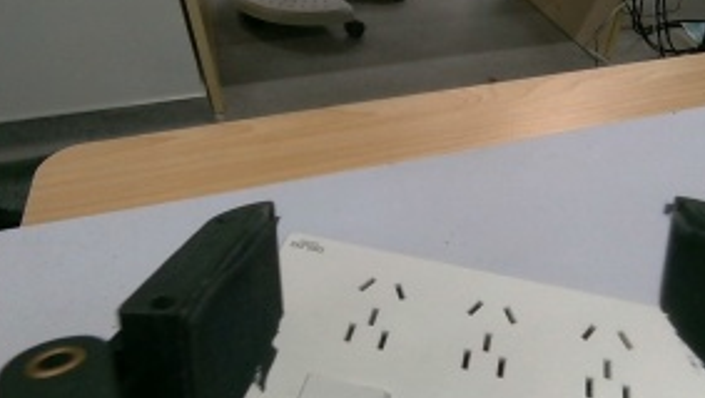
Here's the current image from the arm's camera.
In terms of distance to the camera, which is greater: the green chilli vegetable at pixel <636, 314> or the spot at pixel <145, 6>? I can't see the green chilli vegetable here.
I'm trying to tell which is farther from the camera, the power strip at pixel <472, 381> or the spot at pixel <579, 185>. the spot at pixel <579, 185>
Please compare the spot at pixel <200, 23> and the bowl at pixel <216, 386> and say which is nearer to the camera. No bowl in view, so I can't say.
Based on this photo, what's the distance between the spot at pixel <48, 225> and the spot at pixel <51, 63>? I need it in meters. approximately 1.122 m
